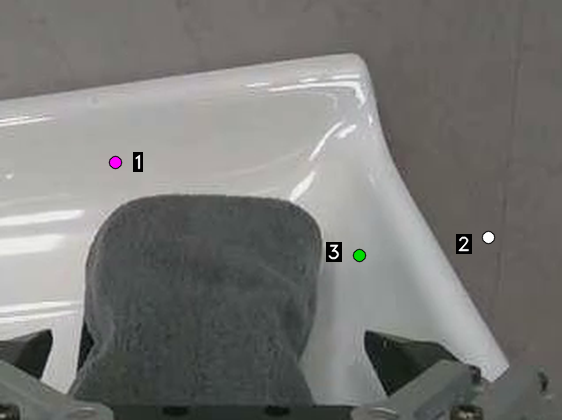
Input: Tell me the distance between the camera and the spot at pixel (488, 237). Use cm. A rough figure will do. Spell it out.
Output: Forty-one centimetres
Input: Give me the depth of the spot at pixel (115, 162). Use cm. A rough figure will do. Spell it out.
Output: Thirty-one centimetres
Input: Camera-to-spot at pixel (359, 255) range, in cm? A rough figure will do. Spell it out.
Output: Twenty-seven centimetres
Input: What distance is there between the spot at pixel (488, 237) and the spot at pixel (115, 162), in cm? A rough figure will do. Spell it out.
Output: Twenty-two centimetres
